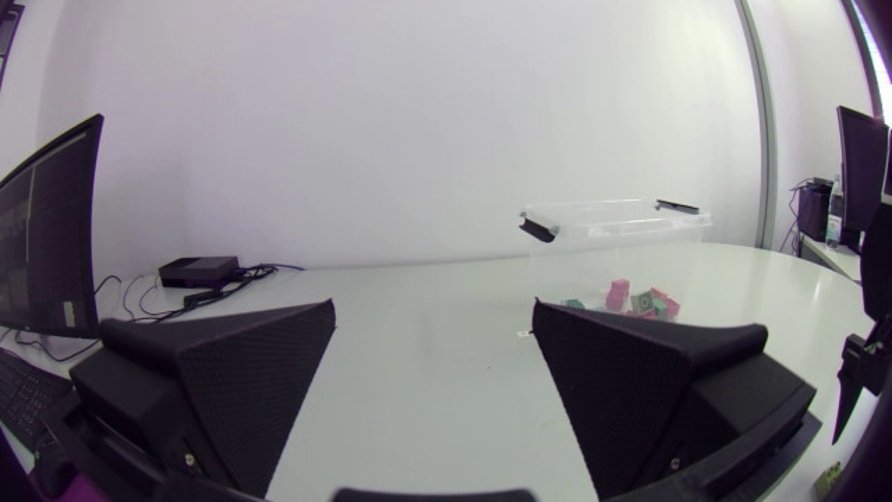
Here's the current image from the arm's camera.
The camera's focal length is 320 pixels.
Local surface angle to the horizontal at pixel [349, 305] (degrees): 0
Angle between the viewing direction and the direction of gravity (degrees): 74
